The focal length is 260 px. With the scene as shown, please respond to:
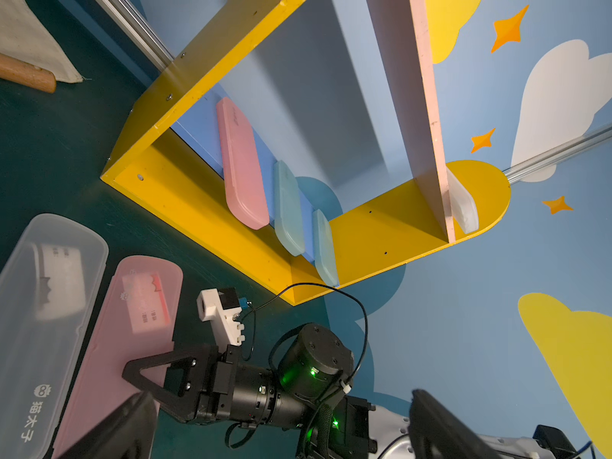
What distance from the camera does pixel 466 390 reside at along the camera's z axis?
69.3 cm

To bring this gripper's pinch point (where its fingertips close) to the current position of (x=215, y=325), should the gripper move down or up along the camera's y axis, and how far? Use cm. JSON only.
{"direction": "down", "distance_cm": 5.2}

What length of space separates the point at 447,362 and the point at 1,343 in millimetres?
892

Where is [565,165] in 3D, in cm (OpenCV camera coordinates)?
(74.8, -17.1, 83.8)

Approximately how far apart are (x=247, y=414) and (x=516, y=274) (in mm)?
825

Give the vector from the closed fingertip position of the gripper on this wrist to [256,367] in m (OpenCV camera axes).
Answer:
(-0.048, 0.088, 0.186)

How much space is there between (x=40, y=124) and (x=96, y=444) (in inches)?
15.39

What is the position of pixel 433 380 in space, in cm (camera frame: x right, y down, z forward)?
(35.8, 40.1, 73.3)

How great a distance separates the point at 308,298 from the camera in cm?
67.3

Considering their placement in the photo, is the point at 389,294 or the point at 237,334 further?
the point at 389,294

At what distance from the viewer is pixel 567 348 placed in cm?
65.1

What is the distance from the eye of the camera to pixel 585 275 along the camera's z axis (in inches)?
27.64

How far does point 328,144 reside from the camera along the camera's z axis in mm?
699

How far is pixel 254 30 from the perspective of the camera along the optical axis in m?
0.254

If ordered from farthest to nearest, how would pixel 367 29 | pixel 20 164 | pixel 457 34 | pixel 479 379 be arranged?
pixel 479 379 > pixel 457 34 > pixel 367 29 > pixel 20 164

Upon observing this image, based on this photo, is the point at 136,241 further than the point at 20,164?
Yes

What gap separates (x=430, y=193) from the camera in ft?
1.811

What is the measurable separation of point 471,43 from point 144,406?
75.7cm

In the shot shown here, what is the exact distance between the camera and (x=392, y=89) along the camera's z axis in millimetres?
503

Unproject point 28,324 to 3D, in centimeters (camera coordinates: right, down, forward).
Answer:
(-24.3, 7.7, 19.7)

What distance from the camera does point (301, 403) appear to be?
10.33 inches

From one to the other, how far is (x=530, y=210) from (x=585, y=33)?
1.303 feet

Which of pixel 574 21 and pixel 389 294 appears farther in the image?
pixel 389 294

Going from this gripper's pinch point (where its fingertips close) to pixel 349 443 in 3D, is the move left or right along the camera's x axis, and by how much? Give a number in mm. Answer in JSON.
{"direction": "right", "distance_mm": 53}

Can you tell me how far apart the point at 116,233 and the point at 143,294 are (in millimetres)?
90

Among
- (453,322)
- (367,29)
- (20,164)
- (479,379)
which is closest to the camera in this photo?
(20,164)

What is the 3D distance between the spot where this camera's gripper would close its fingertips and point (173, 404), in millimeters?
199
